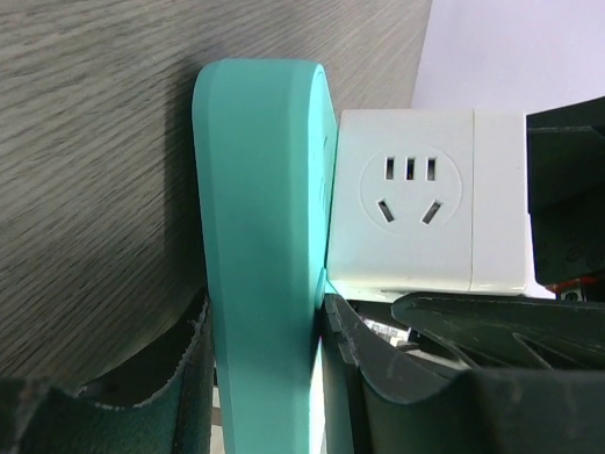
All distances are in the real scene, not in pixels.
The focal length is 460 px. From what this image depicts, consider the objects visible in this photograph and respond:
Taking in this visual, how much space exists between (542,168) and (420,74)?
18.77 inches

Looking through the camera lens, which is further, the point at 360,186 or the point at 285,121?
the point at 360,186

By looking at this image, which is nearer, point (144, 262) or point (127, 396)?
point (127, 396)

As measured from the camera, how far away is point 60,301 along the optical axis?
0.314ft

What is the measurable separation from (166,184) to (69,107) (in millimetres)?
40

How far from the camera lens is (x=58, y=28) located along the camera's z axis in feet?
0.260

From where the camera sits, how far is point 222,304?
0.129m

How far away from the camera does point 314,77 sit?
113 millimetres

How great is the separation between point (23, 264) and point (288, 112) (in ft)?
0.216

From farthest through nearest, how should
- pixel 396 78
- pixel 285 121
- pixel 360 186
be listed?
pixel 396 78 > pixel 360 186 > pixel 285 121

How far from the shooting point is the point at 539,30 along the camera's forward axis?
0.556 metres

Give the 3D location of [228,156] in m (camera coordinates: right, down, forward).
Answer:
(-0.019, -0.018, 0.114)

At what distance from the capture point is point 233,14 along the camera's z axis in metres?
0.135

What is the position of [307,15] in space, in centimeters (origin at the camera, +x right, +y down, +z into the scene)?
(0.2, -8.6, 18.8)

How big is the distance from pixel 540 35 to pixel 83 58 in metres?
0.605

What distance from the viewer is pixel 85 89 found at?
8.8 cm

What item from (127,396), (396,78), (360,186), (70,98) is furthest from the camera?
(396,78)

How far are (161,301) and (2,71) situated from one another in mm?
80

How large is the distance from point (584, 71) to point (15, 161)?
25.51 inches

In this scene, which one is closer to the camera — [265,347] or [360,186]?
[265,347]

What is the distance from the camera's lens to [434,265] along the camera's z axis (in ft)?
0.471

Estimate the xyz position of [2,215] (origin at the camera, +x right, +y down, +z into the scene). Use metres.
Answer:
(-0.053, -0.002, 0.077)

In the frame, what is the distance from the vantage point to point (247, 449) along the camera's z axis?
0.148 meters
